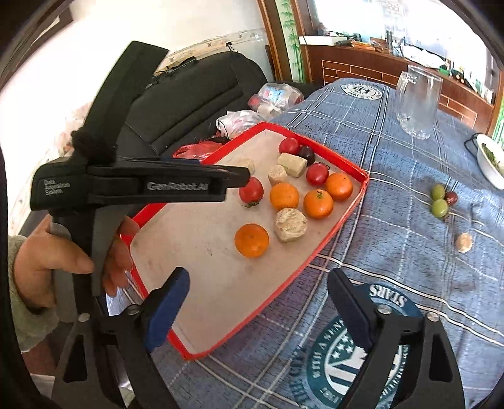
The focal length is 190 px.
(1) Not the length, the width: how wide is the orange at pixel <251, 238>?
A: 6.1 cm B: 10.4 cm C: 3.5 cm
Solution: C
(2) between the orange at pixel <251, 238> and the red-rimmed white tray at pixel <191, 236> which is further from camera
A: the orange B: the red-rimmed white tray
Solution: B
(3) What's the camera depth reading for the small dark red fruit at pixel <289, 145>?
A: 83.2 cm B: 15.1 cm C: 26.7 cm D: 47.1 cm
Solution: C
